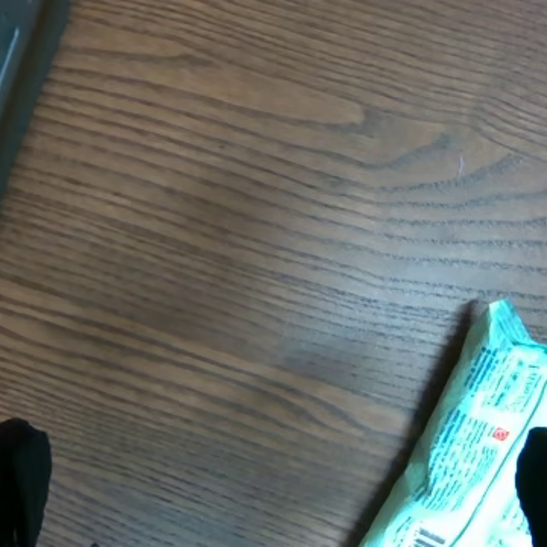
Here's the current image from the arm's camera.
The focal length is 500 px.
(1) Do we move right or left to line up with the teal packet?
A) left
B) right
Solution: B
